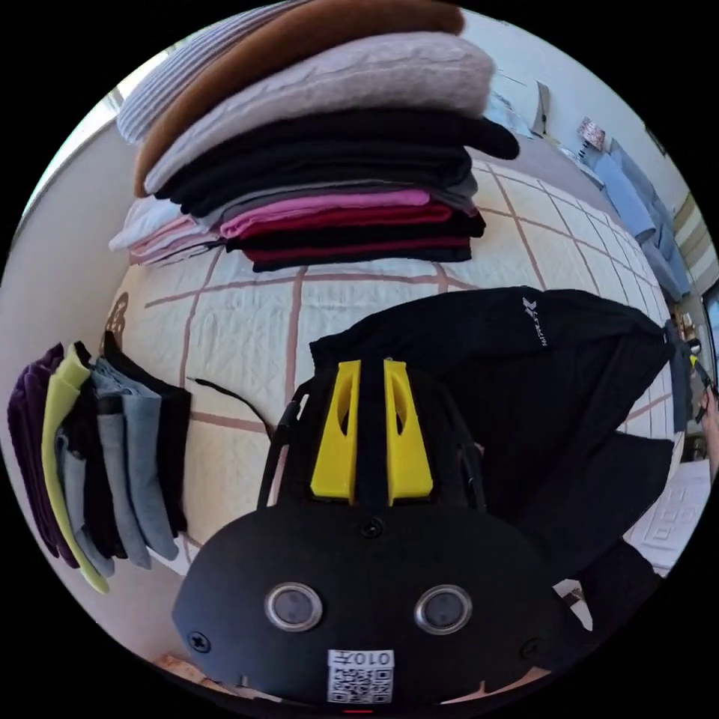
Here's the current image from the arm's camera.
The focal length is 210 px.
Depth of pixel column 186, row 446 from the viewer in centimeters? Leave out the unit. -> 24.8
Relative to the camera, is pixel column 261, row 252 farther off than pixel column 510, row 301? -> Yes
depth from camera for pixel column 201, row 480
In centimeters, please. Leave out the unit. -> 23.4
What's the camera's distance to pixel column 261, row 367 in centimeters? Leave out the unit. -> 26.8
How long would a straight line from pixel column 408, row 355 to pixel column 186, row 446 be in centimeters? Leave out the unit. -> 35.9
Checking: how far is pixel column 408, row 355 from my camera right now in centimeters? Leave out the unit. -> 23.2
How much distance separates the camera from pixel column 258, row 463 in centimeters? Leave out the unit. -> 23.8
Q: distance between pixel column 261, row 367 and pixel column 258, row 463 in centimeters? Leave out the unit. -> 13.0
